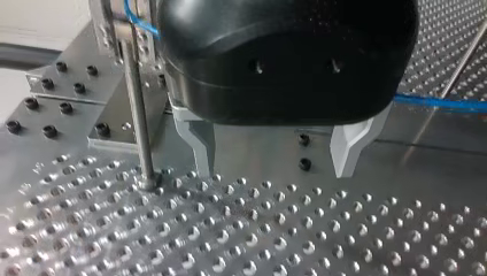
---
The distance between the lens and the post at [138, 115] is 21.7 cm.
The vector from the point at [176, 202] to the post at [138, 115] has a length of 7.3 cm.
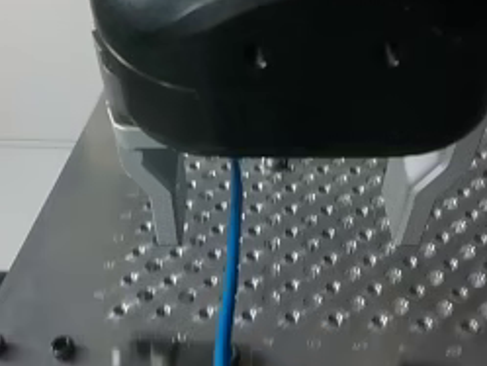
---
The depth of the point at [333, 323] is 27.3 cm.
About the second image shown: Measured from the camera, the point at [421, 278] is 29.4 cm away.
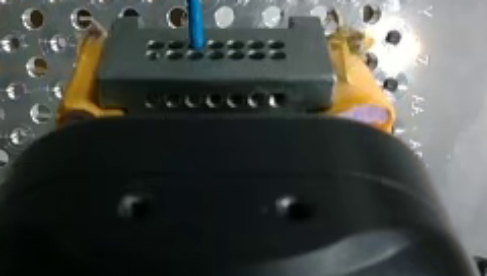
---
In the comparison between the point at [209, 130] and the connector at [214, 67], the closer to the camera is the point at [209, 130].
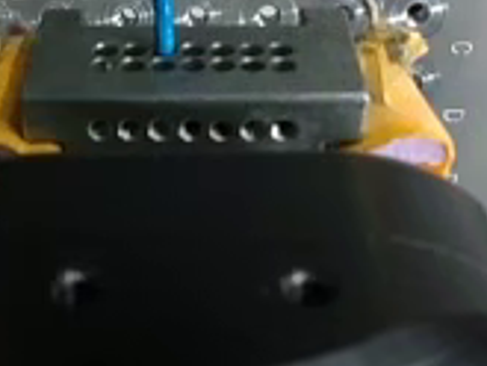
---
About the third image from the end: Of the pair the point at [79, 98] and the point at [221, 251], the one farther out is the point at [79, 98].
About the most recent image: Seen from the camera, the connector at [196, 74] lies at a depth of 12.6 cm.
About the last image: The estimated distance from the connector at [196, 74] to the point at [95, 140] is 1.7 cm.
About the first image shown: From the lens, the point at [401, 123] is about 35.0 cm away.
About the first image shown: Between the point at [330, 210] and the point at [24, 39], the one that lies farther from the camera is the point at [24, 39].
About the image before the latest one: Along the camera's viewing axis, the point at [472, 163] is 28.0 cm out.
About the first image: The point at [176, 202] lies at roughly 25.5 cm from the camera.
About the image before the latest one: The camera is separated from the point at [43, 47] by 25.0 cm.
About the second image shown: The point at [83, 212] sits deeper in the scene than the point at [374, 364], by 8.5 cm.
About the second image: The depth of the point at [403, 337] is 26.5 cm.
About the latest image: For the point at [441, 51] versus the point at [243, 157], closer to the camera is the point at [243, 157].
